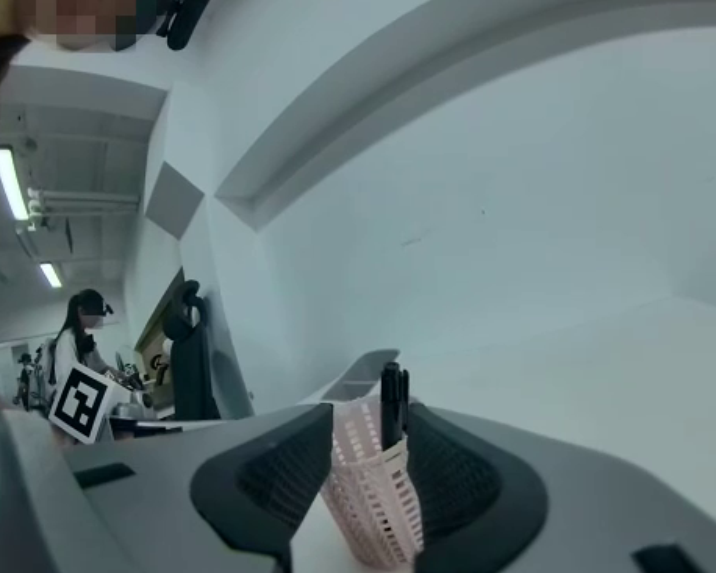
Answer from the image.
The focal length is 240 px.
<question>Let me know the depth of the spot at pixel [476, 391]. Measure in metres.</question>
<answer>Close to 0.305 metres.</answer>
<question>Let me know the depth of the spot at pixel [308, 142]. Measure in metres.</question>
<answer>Close to 0.724 metres.</answer>
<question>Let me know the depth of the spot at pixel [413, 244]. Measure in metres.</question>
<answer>Close to 0.564 metres.</answer>
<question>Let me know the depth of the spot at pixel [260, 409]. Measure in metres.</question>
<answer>Close to 0.720 metres.</answer>
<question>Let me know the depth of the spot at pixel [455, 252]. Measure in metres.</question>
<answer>Close to 0.508 metres.</answer>
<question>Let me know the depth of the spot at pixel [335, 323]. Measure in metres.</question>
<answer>Close to 0.729 metres.</answer>
